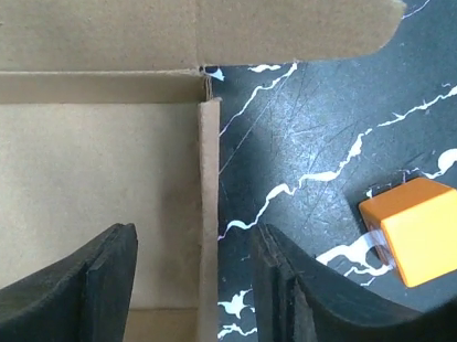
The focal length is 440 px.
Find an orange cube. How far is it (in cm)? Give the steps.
Position in the image: (417, 231)
Opposite edges: (401, 184), (440, 276)
Apparent size = √((440 - 401)² + (276 - 184)²) = 100 px
Real size ≈ 3.8 cm
Depth = focal length · real size / apparent size = 440 · 3.8 / 100 = 16.7 cm
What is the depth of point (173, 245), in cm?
18.7
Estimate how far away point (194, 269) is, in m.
0.19
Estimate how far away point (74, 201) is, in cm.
18.6
